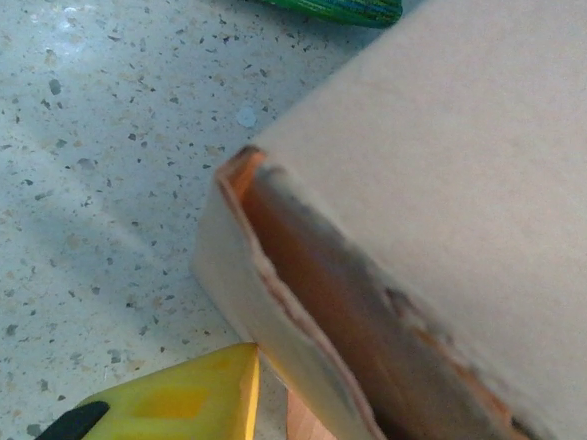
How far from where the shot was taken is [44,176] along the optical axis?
12.2 cm

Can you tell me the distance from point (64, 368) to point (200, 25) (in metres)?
0.126

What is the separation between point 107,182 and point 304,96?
0.255 feet

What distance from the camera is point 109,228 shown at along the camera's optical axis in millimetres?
124

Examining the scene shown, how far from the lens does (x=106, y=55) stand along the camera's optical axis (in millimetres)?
135

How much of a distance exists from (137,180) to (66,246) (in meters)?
0.030

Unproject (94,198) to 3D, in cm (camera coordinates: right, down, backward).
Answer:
(-6.4, -0.7, -12.4)

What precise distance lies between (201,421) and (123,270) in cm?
7.5

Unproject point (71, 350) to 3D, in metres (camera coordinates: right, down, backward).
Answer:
(-0.066, 0.039, -0.114)

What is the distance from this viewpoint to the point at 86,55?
0.134m

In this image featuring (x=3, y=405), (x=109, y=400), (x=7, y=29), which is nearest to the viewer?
(x=109, y=400)

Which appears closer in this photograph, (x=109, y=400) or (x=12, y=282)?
(x=109, y=400)

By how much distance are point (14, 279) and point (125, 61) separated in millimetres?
80

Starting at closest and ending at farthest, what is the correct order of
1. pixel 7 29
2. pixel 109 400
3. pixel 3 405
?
pixel 109 400 → pixel 3 405 → pixel 7 29

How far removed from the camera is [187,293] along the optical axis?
0.410ft

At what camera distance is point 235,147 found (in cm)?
13.9

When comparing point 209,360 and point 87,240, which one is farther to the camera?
point 87,240

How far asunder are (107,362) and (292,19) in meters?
0.141

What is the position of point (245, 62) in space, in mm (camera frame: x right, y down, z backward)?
(-18, -60, -148)

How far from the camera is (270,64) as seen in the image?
150mm

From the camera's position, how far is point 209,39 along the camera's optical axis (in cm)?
14.6

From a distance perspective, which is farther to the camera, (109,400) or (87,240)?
(87,240)

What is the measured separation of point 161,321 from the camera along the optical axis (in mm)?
121
